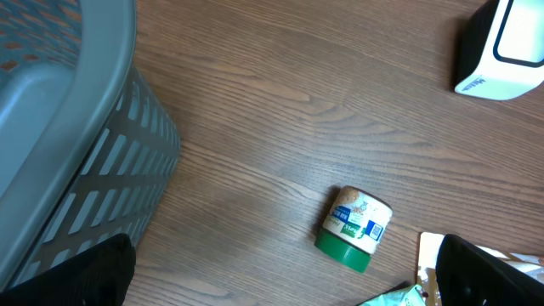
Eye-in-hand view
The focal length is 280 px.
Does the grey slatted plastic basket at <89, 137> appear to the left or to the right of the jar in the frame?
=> Left.
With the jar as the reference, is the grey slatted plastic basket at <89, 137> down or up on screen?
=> Up.
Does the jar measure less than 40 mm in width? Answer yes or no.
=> No.
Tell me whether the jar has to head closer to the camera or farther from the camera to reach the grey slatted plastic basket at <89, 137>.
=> Closer.
